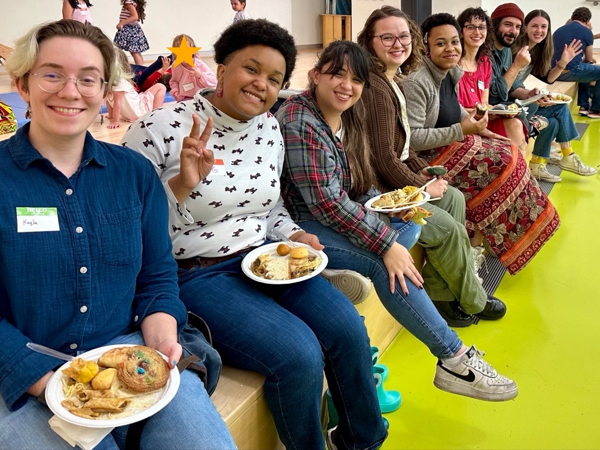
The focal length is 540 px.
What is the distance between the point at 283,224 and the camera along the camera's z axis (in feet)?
6.52

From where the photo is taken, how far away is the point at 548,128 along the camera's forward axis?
4.67 meters

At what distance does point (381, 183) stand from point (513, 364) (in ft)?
3.34

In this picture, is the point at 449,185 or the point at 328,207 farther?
the point at 449,185

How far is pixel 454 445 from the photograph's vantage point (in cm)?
189

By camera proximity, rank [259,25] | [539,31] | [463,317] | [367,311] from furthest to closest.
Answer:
1. [539,31]
2. [463,317]
3. [367,311]
4. [259,25]

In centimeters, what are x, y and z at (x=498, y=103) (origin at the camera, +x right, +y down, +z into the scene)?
(157, -96, 423)

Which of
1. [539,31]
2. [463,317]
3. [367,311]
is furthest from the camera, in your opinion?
[539,31]

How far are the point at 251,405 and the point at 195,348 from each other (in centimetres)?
25

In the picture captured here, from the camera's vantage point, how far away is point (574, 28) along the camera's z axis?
6.77 metres

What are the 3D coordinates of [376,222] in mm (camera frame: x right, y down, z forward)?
(291, -11, 2033)

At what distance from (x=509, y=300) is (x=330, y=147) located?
4.64ft

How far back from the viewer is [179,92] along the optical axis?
16.7 ft

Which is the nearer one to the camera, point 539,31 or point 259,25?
point 259,25

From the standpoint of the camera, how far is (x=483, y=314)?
265 cm

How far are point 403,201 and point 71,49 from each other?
141 cm

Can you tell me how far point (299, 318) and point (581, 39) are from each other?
6.80 metres

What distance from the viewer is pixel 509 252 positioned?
2.95 m

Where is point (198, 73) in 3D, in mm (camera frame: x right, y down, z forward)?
(-922, -1380, 4911)

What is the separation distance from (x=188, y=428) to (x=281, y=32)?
126cm

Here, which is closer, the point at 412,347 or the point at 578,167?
the point at 412,347

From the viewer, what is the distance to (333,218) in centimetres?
203

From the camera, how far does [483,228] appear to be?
2.97m
